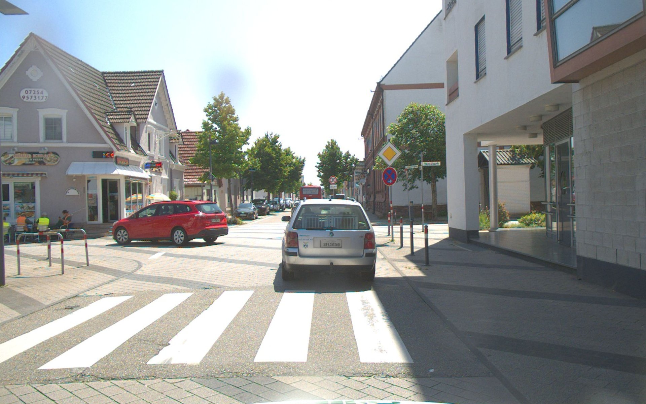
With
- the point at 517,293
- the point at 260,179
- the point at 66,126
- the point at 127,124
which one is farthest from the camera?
the point at 260,179

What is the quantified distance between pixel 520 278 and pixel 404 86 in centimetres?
3208

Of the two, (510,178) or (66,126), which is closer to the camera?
(66,126)

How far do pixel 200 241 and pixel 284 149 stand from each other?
60.6 m

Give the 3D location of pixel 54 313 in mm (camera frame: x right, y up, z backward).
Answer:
(-3965, -1589, -7863)

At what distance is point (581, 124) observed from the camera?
894 centimetres

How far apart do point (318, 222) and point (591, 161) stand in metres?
4.50

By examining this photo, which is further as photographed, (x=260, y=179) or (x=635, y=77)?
(x=260, y=179)

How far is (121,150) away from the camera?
2696 centimetres

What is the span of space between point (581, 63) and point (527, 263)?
4.59m

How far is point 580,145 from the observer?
8.97 m

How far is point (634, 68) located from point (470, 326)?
13.6 ft

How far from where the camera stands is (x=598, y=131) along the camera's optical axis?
842 cm

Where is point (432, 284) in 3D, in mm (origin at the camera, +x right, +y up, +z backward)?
(1760, -1385, -9202)

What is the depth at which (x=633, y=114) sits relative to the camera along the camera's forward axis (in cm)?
743

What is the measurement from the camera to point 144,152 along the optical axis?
1218 inches

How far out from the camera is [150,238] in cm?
1890

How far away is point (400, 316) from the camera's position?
22.6 ft

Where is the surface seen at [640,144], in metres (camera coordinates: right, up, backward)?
(4.17, 0.69, -7.27)

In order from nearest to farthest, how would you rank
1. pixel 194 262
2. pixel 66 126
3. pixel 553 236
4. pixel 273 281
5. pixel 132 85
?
pixel 273 281
pixel 194 262
pixel 553 236
pixel 66 126
pixel 132 85

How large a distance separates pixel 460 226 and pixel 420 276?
751cm

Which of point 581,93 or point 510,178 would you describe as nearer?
point 581,93

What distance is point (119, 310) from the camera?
7.74m
